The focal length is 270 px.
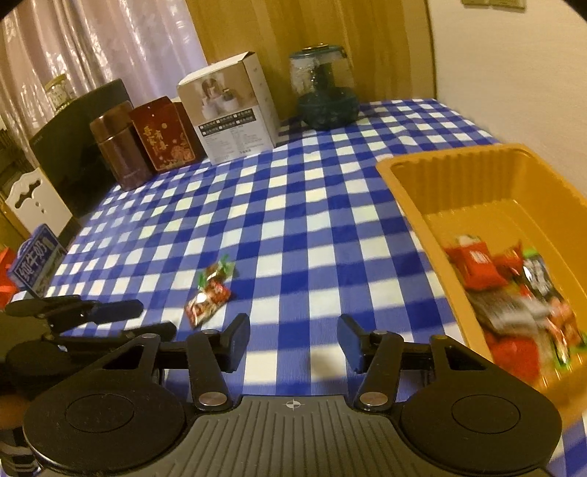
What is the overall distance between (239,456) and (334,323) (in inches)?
7.49

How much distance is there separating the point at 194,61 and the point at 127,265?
127.7 centimetres

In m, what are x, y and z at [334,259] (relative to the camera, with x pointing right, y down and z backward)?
(0.042, 0.005, -0.272)

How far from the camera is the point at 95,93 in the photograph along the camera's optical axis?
596 millimetres

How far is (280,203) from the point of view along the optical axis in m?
0.363

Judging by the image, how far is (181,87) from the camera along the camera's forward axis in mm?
395

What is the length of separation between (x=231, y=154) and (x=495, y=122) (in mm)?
507

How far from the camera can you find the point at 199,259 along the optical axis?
0.328m

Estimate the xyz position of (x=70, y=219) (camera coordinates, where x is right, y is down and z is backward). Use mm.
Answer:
(-1262, -198, -1189)

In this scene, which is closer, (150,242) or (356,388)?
(356,388)

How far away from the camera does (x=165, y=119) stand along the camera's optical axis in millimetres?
465

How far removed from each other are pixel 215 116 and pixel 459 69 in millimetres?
501

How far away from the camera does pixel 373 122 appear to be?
482mm

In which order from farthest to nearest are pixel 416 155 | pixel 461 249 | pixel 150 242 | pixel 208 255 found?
1. pixel 150 242
2. pixel 208 255
3. pixel 416 155
4. pixel 461 249

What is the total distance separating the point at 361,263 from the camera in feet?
0.855

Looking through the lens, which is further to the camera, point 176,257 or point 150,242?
point 150,242

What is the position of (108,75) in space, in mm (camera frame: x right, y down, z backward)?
(-1039, -1012, -1044)

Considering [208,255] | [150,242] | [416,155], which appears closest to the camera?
[416,155]

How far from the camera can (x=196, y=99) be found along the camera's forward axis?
0.415m

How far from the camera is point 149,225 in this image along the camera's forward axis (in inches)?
16.40

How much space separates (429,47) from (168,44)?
127.7 cm

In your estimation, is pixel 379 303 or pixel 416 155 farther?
pixel 416 155

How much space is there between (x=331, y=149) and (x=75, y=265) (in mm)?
515
